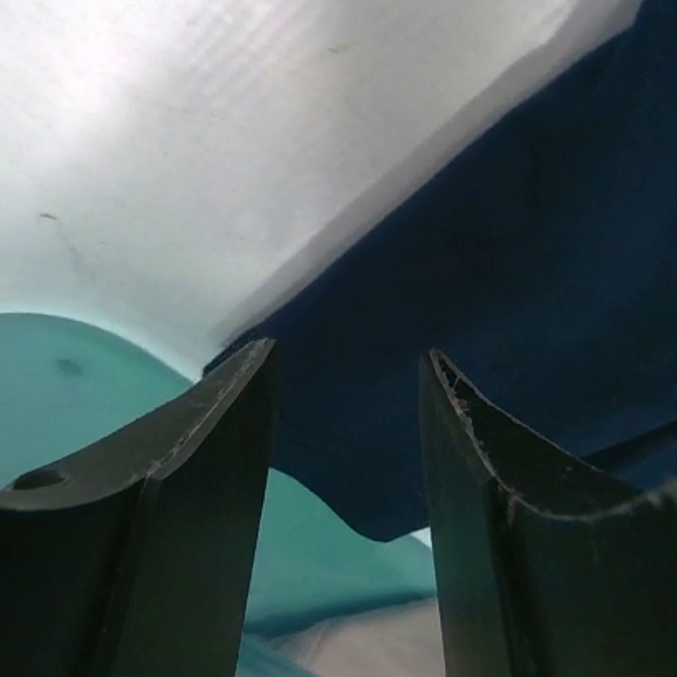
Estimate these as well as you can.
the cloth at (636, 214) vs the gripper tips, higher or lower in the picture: higher
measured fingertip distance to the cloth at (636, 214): 3 in
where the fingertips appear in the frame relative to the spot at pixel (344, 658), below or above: above
